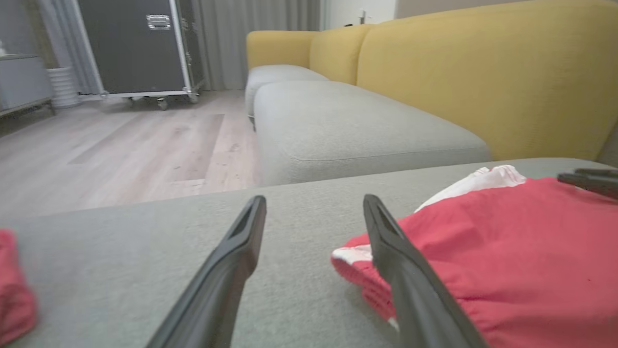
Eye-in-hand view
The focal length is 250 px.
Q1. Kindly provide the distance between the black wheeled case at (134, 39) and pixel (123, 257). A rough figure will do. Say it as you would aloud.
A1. two hundred forty-five centimetres

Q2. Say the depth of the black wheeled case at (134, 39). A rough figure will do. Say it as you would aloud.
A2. one hundred ninety-nine centimetres

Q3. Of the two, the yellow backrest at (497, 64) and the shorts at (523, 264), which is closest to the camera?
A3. the shorts

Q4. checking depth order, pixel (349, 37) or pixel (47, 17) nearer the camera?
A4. pixel (349, 37)

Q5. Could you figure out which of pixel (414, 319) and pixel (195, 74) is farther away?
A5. pixel (195, 74)

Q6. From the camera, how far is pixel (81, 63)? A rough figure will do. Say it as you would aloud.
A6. two hundred seventy-three centimetres

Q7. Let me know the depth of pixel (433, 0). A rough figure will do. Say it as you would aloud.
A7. one hundred thirty-one centimetres

